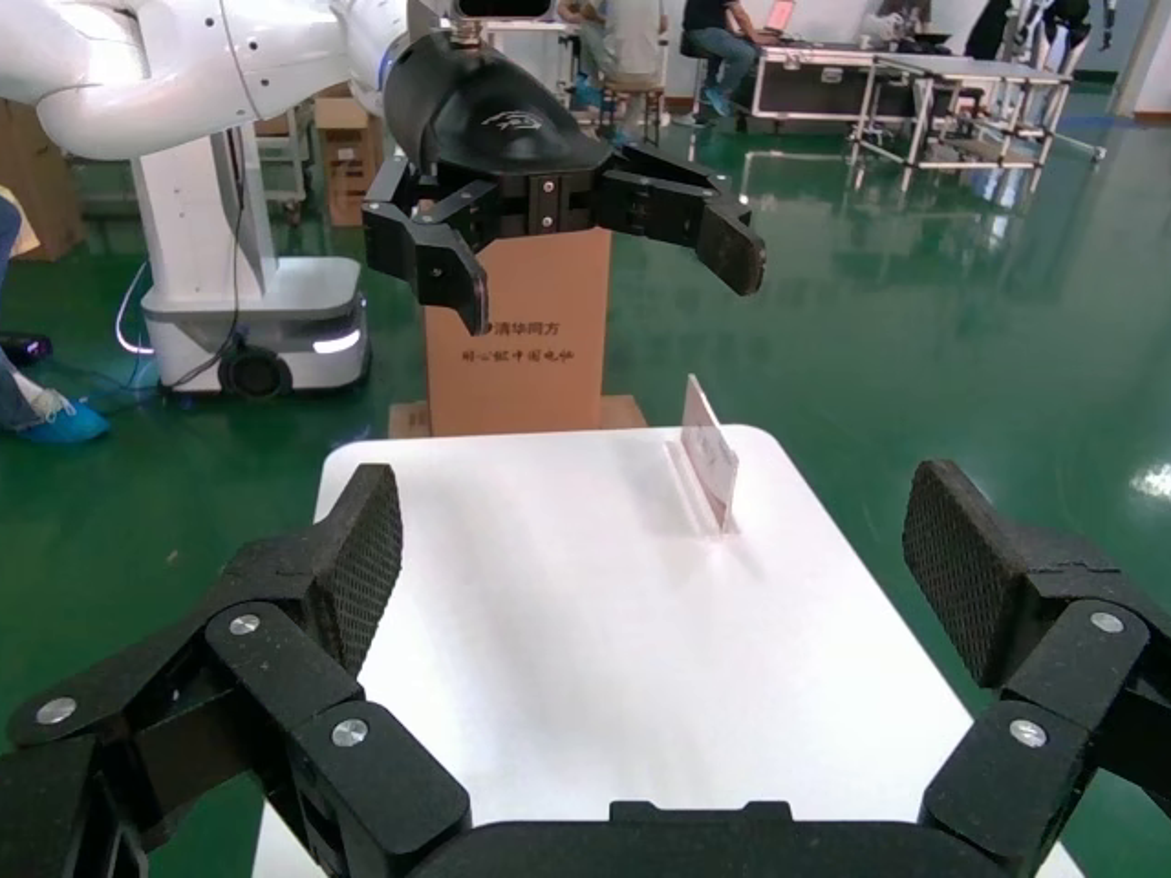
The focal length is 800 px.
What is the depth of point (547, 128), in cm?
34.9
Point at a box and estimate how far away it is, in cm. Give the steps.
Location: (518, 375)
Edge pixels: (426, 336), (605, 328)
Apparent size = sqrt((605 - 426)^2 + (336 - 328)^2) = 179 px
Real size ≈ 43.5 cm
Distance = focal length * real size / apparent size = 800 * 43.5 / 179 = 194.4 cm
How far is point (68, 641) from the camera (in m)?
1.60
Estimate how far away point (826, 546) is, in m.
0.86
